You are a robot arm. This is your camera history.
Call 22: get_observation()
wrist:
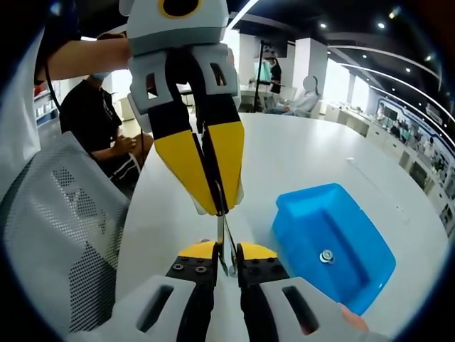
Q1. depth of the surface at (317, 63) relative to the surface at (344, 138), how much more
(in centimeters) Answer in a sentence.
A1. From the camera, the surface at (317, 63) is more distant than the surface at (344, 138) by 216.8 centimetres.

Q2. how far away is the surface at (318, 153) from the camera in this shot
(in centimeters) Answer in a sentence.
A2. The scene depth at the surface at (318, 153) is 38.4 centimetres.

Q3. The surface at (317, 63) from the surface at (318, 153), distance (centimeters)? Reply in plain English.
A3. Straight-line distance, the surface at (317, 63) to the surface at (318, 153): 430.3 centimetres.

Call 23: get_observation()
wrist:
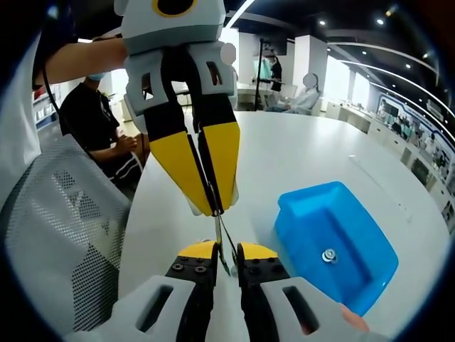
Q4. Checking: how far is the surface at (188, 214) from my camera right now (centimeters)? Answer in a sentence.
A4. The depth of the surface at (188, 214) is 20.2 centimetres.

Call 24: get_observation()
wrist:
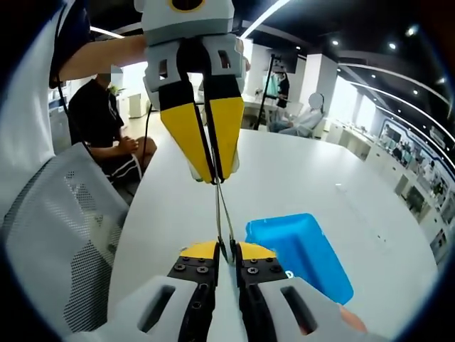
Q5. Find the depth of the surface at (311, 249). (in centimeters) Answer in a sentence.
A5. The camera sees the surface at (311, 249) at a depth of 20.1 centimetres.

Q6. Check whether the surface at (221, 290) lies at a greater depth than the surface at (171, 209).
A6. Nope.

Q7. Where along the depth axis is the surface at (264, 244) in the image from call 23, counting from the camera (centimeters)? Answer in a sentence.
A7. The surface at (264, 244) in the image from call 23 is at a depth of 16.7 centimetres.

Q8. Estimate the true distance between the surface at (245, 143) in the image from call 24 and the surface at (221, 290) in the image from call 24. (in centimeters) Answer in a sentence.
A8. From the surface at (245, 143) in the image from call 24 to the surface at (221, 290) in the image from call 24 it is 50.3 centimetres.

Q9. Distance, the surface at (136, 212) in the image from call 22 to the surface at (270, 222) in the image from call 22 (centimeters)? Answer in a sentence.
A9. The distance separating the surface at (136, 212) in the image from call 22 and the surface at (270, 222) in the image from call 22 is roughly 20.0 centimetres.

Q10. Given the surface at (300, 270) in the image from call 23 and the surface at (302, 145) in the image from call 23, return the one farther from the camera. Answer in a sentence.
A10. Between the surface at (300, 270) in the image from call 23 and the surface at (302, 145) in the image from call 23, the more distant from the lens is the surface at (302, 145) in the image from call 23.

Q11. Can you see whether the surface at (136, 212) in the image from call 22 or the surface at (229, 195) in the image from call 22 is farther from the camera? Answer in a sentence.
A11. Ranking the surface at (136, 212) in the image from call 22 and the surface at (229, 195) in the image from call 22 by depth, the farther comes out as the surface at (136, 212) in the image from call 22.

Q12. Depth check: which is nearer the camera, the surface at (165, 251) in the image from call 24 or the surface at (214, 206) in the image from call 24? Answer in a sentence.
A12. The surface at (165, 251) in the image from call 24 and the surface at (214, 206) in the image from call 24 differ in depth, and the closer of them is the surface at (165, 251) in the image from call 24.

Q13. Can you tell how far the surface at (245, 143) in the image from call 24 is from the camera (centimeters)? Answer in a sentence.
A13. The surface at (245, 143) in the image from call 24 has a depth from the camera of 57.3 centimetres.

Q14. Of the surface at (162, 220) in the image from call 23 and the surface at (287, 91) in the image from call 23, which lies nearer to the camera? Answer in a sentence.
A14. Between the surface at (162, 220) in the image from call 23 and the surface at (287, 91) in the image from call 23, the lens is nearest to the surface at (162, 220) in the image from call 23.

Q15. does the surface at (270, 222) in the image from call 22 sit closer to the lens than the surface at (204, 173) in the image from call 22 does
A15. Nope.

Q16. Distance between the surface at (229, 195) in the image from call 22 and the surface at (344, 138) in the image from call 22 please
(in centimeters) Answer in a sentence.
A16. Measured in 3D, the distance from the surface at (229, 195) in the image from call 22 to the surface at (344, 138) in the image from call 22 is 73.4 centimetres.

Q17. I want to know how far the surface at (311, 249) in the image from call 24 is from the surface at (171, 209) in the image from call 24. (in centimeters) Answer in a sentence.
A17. A straight line from the surface at (311, 249) in the image from call 24 to the surface at (171, 209) in the image from call 24 would be 26.0 centimetres long.

